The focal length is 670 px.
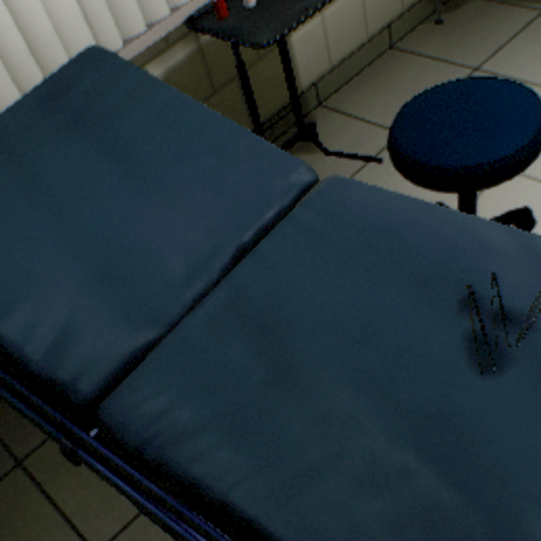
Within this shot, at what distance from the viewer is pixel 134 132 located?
1.60 m

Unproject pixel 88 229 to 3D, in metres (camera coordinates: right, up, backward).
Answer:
(-0.38, 0.07, -1.44)

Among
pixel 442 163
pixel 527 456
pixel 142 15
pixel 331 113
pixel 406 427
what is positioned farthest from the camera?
pixel 331 113

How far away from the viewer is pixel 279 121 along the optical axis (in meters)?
3.12

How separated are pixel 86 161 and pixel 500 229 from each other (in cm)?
90

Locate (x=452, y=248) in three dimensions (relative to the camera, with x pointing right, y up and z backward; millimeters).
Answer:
(333, 29, -1248)

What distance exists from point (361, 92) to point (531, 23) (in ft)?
2.71

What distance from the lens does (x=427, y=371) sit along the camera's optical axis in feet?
3.52

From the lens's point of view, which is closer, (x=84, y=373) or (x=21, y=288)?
(x=84, y=373)

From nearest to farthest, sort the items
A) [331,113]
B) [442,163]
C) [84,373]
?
[84,373], [442,163], [331,113]

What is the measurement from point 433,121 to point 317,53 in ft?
4.38

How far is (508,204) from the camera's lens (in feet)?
8.17

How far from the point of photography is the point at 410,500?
917mm

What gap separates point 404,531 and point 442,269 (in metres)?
0.51

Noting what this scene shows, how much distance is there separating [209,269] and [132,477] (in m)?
0.44

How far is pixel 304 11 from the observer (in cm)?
224

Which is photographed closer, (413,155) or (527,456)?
(527,456)

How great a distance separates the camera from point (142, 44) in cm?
244

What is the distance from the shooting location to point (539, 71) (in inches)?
119

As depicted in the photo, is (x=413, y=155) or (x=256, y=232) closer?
(x=256, y=232)

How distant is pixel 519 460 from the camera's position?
0.92m

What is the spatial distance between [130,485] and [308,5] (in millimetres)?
1634

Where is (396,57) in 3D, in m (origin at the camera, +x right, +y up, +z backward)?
(0.59, 0.96, -3.39)
